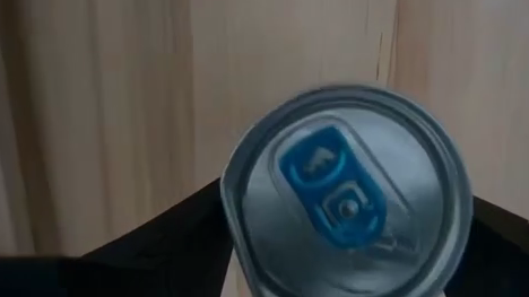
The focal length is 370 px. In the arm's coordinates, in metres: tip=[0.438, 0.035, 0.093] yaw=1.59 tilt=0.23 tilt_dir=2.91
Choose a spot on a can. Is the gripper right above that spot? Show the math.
Can: pixel (348, 198)
Spot straight below the gripper: (338, 196)
Gap right in the image ≈ -0.002 m
Gap up in the image ≈ 0.009 m
Image right, in the arm's axes = (cos(yaw), sin(yaw)) = (cos(1.59), sin(1.59)) = (-0.019, 1.000)
Image up, in the arm's axes = (-sin(yaw), cos(yaw)) = (-1.000, -0.019)
Move = gap right · image right + gap up · image up = -0.002 · (-0.019, 1.000) + 0.009 · (-1.000, -0.019) = (-0.009, -0.002) m
Goal = tip + move = (0.438, 0.035) + (-0.009, -0.002) = (0.429, 0.033) m
Distance to move = √((-0.009)² + (-0.002)²) = 0.009 m
Lined up (within 0.02 m)? 0.009 < 0.02, so yes
